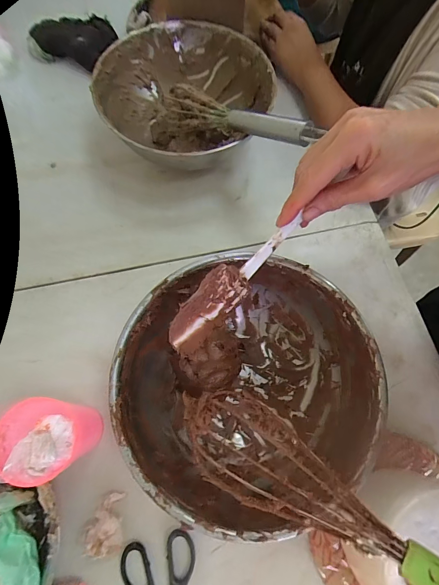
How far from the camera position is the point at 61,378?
0.382m

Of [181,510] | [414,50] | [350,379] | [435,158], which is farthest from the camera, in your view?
[414,50]

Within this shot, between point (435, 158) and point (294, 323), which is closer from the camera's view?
point (435, 158)

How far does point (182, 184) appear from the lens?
49.1 cm

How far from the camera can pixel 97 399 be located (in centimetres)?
38.0

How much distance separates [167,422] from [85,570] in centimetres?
16.4

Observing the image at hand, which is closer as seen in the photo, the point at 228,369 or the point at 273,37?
the point at 228,369

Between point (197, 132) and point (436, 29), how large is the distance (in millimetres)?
323

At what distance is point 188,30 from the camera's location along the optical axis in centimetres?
49.5

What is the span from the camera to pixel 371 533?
0.196 metres

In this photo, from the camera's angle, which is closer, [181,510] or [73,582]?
[181,510]

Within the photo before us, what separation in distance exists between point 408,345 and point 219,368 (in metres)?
0.248

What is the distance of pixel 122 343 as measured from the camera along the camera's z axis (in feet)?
0.993

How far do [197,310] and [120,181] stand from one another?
328 mm

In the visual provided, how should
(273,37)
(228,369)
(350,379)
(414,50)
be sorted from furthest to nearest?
(273,37) → (414,50) → (228,369) → (350,379)

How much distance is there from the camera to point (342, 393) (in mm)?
341

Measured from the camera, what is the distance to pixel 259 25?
602 millimetres

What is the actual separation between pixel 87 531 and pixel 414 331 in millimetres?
445

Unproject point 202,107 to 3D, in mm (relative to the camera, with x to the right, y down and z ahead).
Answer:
(-22, -251, 430)

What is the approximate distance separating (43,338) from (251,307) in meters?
0.258

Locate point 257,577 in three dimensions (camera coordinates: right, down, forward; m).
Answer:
(0.040, 0.298, 0.331)

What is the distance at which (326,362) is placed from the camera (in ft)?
1.193

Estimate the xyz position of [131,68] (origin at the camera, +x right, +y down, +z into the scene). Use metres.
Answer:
(-0.139, -0.353, 0.500)
